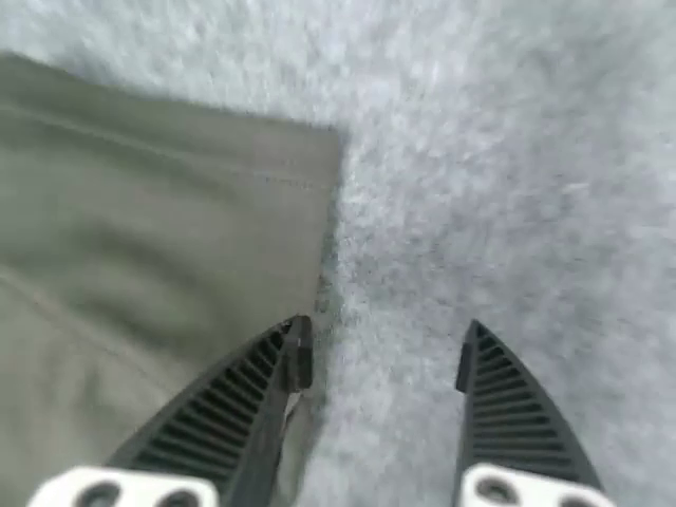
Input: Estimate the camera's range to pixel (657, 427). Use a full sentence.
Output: The distance from the camera to pixel (657, 427) is 7.2 in.
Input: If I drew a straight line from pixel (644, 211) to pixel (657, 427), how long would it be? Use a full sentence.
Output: The straight-line distance between pixel (644, 211) and pixel (657, 427) is 3.3 in.
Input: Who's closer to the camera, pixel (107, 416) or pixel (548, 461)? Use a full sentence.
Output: Comparing pixel (107, 416) and pixel (548, 461), the smaller distance from the camera belongs to pixel (548, 461).
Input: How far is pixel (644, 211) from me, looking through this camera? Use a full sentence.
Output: Looking through the camera, pixel (644, 211) is about 6.9 in away.
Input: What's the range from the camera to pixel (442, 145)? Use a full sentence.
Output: The distance from the camera to pixel (442, 145) comes out to 6.5 in.
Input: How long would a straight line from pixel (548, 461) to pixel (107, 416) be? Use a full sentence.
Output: A straight line from pixel (548, 461) to pixel (107, 416) would be 5.2 in long.
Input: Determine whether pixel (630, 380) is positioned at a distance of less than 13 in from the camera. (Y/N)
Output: Y
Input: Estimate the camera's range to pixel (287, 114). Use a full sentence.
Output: The distance from the camera to pixel (287, 114) is 6.3 in.
